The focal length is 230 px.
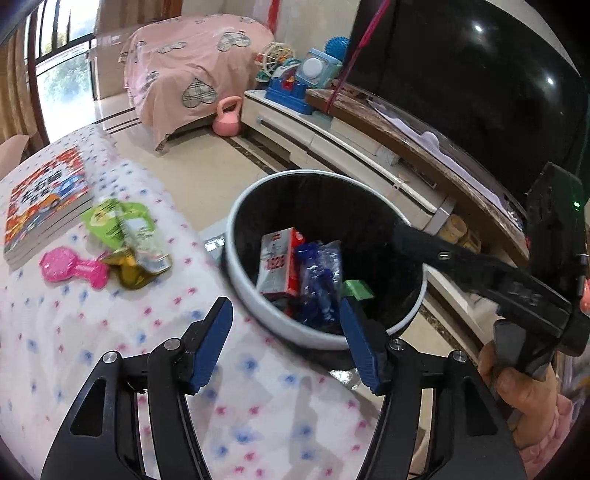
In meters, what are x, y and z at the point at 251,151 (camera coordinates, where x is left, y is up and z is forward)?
(0.186, 0.522, 1.230)

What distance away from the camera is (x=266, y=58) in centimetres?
97.4

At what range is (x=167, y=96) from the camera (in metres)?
0.918

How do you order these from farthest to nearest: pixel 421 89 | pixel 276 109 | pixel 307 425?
pixel 276 109, pixel 421 89, pixel 307 425

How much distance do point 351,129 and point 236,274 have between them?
33.17 inches

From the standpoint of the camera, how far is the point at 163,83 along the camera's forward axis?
851 mm

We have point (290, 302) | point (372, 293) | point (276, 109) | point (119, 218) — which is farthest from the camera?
point (276, 109)

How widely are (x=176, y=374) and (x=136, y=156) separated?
142.4cm

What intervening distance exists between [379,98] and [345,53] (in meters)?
0.280

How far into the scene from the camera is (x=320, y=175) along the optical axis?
26.4 cm

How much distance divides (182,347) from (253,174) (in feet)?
3.578

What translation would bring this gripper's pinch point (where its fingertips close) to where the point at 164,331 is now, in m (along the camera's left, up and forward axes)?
(0.093, -0.035, 0.021)

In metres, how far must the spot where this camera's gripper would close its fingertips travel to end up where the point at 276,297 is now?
0.130

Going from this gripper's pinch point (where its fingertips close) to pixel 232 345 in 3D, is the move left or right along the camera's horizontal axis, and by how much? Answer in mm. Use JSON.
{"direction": "left", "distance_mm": 38}

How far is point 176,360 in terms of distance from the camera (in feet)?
0.226

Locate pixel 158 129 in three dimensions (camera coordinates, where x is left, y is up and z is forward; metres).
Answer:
(0.691, 0.623, 1.010)

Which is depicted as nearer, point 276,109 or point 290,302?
point 290,302

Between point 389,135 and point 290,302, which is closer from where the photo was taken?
point 290,302

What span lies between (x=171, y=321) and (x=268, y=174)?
1.037 meters

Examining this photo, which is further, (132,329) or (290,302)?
(290,302)

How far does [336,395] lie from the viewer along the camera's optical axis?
144 millimetres

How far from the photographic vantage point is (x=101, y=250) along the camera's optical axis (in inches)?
7.12

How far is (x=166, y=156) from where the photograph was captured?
1.098 meters

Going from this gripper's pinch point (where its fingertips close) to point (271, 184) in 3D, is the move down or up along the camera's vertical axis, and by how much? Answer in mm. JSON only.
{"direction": "up", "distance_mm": 98}

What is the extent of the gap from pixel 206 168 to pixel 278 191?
95.1 centimetres

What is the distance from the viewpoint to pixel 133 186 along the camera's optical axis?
239mm

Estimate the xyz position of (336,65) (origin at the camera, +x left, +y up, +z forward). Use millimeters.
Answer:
(-258, 855, 836)
